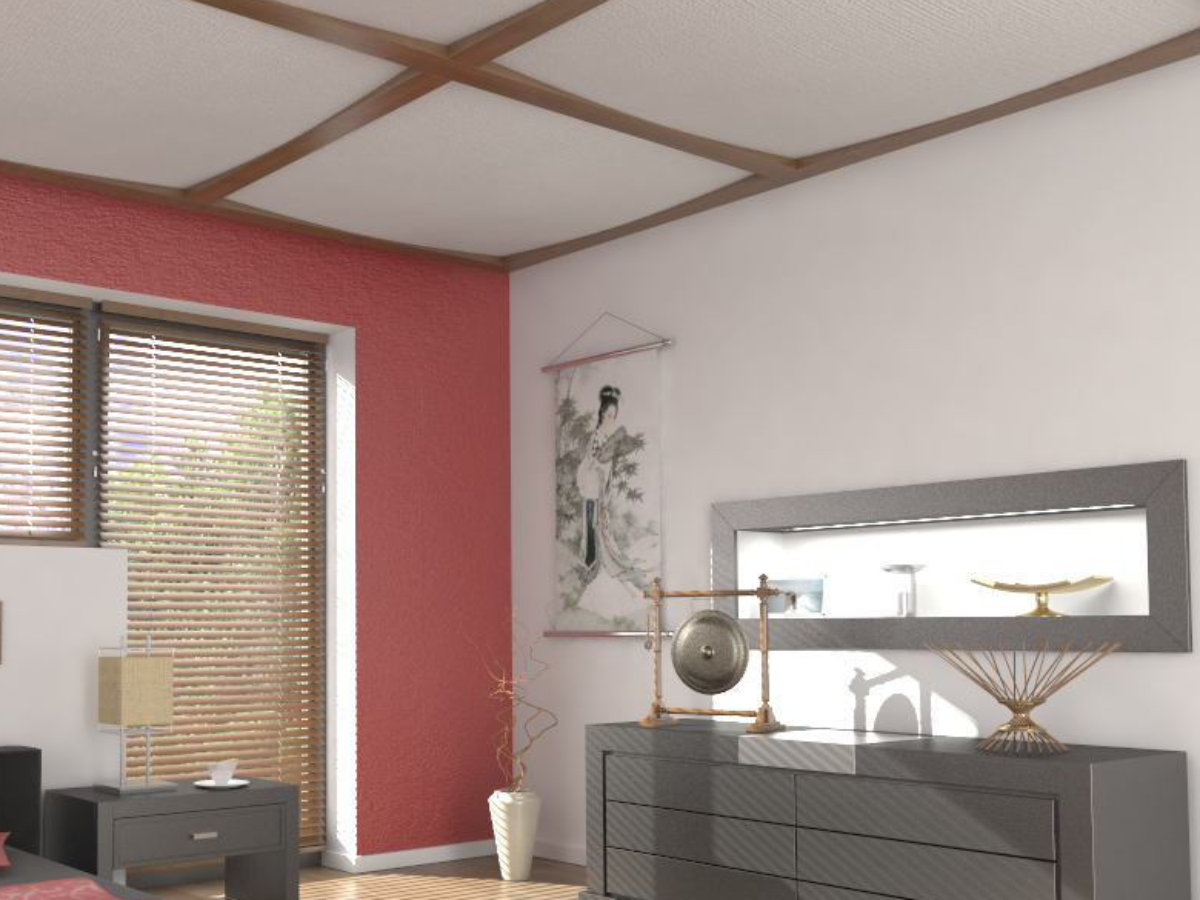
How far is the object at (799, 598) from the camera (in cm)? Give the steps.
Endpoints: (768, 599), (823, 599)
True size ~ 19.0 cm
Apparent size = 823 - 768 = 55 px
Focal length ~ 1360 px
Distance from the camera = focal length * true size / apparent size = 1360 * 19.0 / 55 = 469.8 cm
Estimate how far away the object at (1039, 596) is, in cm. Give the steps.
Endpoints: (971, 581), (1111, 576)
True size ~ 41.6 cm
Apparent size = sqrt((1111 - 971)**2 + (581 - 576)**2) = 140 px
Distance from the camera = focal length * true size / apparent size = 1360 * 41.6 / 140 = 404.1 cm
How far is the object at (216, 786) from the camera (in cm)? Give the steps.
Endpoints: (193, 784), (249, 783)
True size ~ 18.3 cm
Apparent size = sqrt((249 - 193)**2 + (784 - 783)**2) = 56 px
Distance from the camera = focal length * true size / apparent size = 1360 * 18.3 / 56 = 444.4 cm
